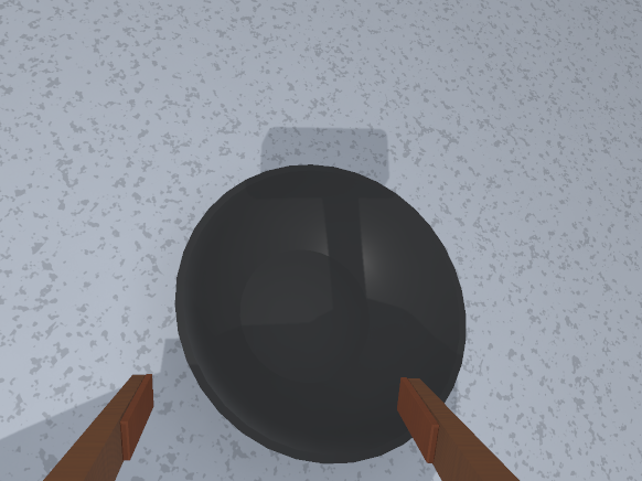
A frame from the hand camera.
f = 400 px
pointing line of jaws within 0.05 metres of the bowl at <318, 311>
Yes.

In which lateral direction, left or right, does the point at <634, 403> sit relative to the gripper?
The answer is right.

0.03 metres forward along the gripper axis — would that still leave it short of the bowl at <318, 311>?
Yes.

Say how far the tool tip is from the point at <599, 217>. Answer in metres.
roughly 0.244 metres

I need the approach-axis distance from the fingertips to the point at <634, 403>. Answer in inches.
About 2.1 inches along the axis.

